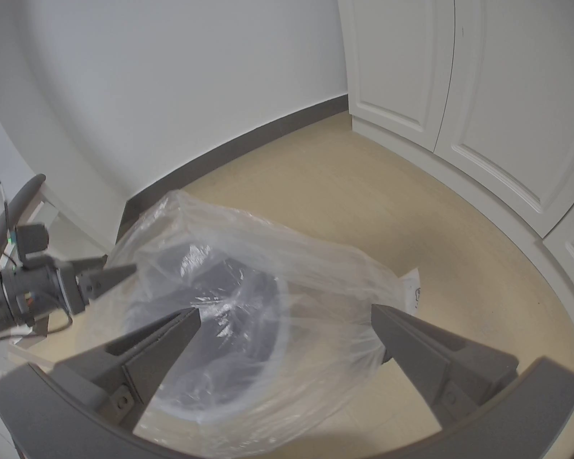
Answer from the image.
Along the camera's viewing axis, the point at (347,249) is 44.7 centimetres out.
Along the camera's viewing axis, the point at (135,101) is 45.0 centimetres out.
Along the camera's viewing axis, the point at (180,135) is 62.7 centimetres out.
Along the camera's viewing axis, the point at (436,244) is 39.5 centimetres out.
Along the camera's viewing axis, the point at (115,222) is 55.8 centimetres out.
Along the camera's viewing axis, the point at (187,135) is 63.9 centimetres out.
